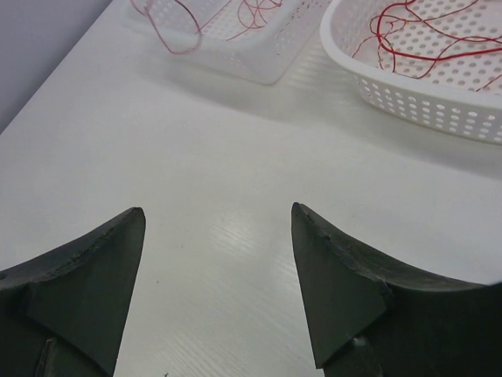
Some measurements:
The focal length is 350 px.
How far must the jaws travel forward to reach the level of the white perforated plastic basket seen at [442, 101]? In cm, please. Answer: Ignoring sideways offset, the white perforated plastic basket seen at [442, 101] is ahead of the fingertips along the approach axis by 12.4 cm.
How far must I translate sideways so my jaws align with the white perforated plastic basket seen at [442, 101]? In cm, please. Answer: With respect to the gripper tips, the lateral displacement of the white perforated plastic basket seen at [442, 101] is 16.7 cm right.
